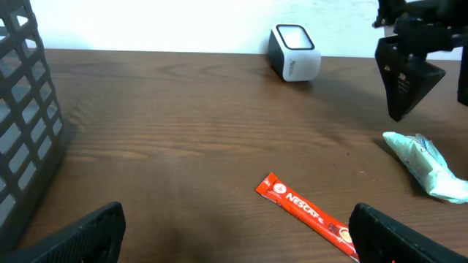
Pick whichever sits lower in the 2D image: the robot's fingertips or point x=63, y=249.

Point x=63, y=249

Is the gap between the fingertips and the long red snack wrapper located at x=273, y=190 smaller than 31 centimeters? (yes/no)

Yes

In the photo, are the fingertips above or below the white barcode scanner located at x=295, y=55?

Below

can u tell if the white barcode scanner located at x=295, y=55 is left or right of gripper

Right

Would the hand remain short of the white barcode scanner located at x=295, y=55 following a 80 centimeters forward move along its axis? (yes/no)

No

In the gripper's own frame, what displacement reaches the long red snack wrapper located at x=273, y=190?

Right by 4.6 centimeters, down by 11.4 centimeters and forward by 15.2 centimeters

